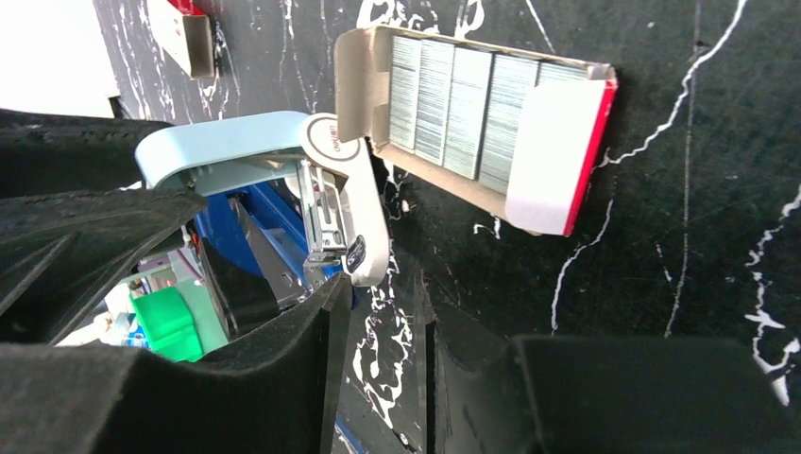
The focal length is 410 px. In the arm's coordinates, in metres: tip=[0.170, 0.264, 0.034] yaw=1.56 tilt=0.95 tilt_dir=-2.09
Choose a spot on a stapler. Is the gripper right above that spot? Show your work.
Stapler: pixel (215, 156)
Spot straight below the gripper: (379, 279)
Gap right in the image ≈ -0.034 m
Gap up in the image ≈ 0.046 m
Image right, in the arm's axes = (cos(yaw), sin(yaw)) = (cos(1.56), sin(1.56)) = (0.011, 1.000)
Image up, in the arm's axes = (-sin(yaw), cos(yaw)) = (-1.000, 0.011)
Move = gap right × image right + gap up × image up = -0.034 × (0.011, 1.000) + 0.046 × (-1.000, 0.011) = (-0.046, -0.033) m
New position = tip + move = (0.170, 0.264) + (-0.046, -0.033) = (0.124, 0.231) m
Distance to move = √((-0.046)² + (-0.033)²) = 0.057 m
Lined up (within 0.02 m)? 0.057 ≥ 0.02, so no
